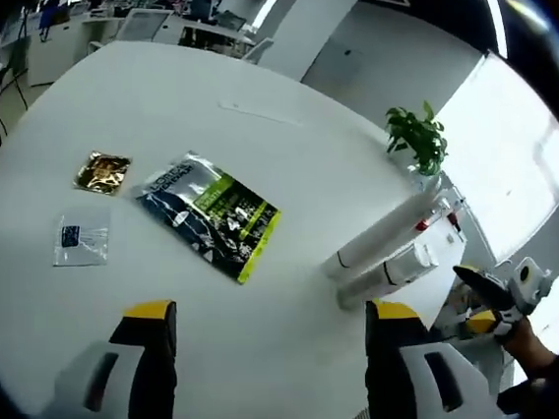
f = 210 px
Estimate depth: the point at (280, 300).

About 0.204 metres from the camera.

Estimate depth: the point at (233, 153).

About 0.315 metres from the camera.

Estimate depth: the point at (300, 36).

About 2.095 metres from the camera.

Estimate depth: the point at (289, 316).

About 0.197 metres from the camera.

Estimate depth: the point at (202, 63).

About 0.546 metres from the camera.

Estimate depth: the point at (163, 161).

About 0.237 metres from the camera.

